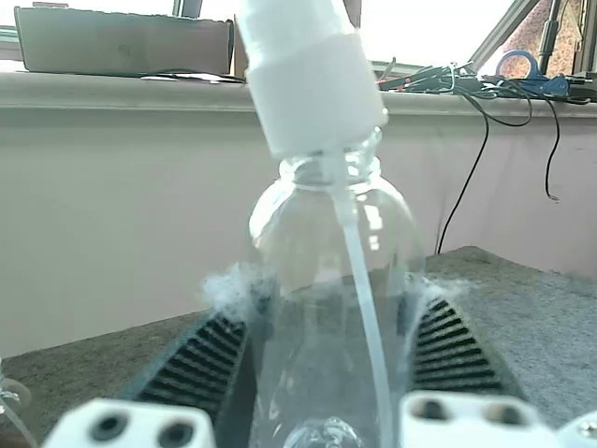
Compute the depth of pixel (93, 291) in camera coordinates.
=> ~43.7 cm
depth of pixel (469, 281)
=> ~60.6 cm
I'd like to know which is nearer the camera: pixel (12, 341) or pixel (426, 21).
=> pixel (12, 341)
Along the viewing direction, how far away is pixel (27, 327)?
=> ~41.6 cm
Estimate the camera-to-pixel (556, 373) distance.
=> ~39.0 cm
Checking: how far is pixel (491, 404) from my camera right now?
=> ~7.4 cm
